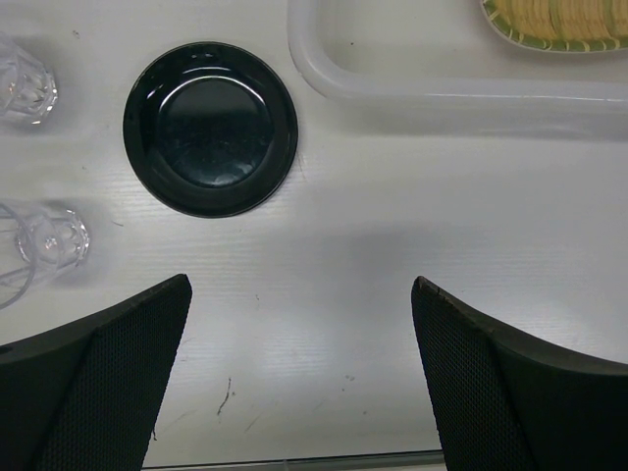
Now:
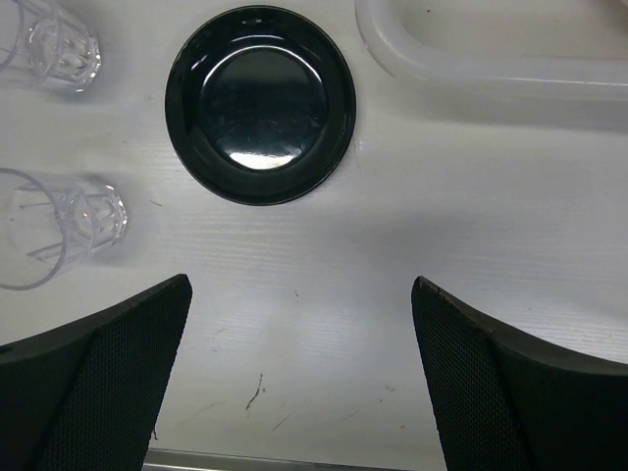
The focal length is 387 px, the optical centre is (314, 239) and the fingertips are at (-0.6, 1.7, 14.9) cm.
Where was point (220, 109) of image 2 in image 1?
[175, 134]
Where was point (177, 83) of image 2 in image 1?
[134, 111]
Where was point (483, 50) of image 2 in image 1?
[401, 74]
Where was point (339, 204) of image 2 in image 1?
[290, 213]
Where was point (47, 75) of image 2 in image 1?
[8, 108]
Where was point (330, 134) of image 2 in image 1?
[276, 151]
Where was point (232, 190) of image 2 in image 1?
[190, 205]
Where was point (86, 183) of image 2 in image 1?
[48, 208]
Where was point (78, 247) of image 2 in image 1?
[41, 271]
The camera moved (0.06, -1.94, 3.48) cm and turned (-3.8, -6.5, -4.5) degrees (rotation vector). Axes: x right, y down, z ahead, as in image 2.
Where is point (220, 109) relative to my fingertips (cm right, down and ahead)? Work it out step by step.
Match in image 1: (175, 134)
Lens distortion: small
Without the rotation = (175, 134) rotated by (3.8, 6.5, 4.5) degrees = (230, 101)
Disparity in x = 230 − 220 = 10 px
Pixels from centre = 230 − 314 = -84 px
Depth = (focal length × move right − pixels from centre × move ahead) ÷ disparity = (387 × 0.06 − (-84) × 3.48) ÷ 10 = (23.22 − (-292.32)) ÷ 10 = 315.54 ÷ 10 = 31.6 cm
Right of the camera = (x − centre x) × depth ÷ focal length = (220 − 314) × 31.6 ÷ 387 = -7.7 cm
Down from the camera = (y − centre y) × depth ÷ focal length = (109 − 239) × 31.6 ÷ 387 = -10.6 cm
From the fingertips = (right, down, depth) − fingertips = (-7.7, -10.6, 31.6) − (-0.6, 1.7, 14.9) = (-7.1, -12.3, 16.7) cm
Between the fingers? no
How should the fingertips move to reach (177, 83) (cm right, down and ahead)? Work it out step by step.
Match in image 1: (134, 111)
Lens distortion: small, but there's too little parallax to triangulate reliably
Estimated depth ≈ 29.8 cm
Right of the camera ≈ -10.7 cm
Down from the camera ≈ -12.1 cm
From the fingertips = (right, down, depth) − fingertips = (-10.7, -12.1, 29.8) − (-0.6, 1.7, 14.9) = (-10.1, -13.8, 14.9) cm
Between the fingers? no
